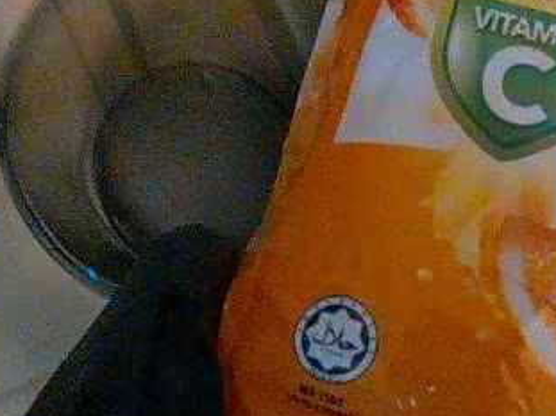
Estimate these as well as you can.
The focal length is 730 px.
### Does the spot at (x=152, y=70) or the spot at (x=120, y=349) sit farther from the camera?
The spot at (x=152, y=70)

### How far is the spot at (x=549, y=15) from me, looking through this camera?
6.8 centimetres

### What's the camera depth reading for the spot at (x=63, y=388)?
7.0 centimetres

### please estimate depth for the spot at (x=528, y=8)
6.8 centimetres

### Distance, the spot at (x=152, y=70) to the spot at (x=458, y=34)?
57.1 centimetres

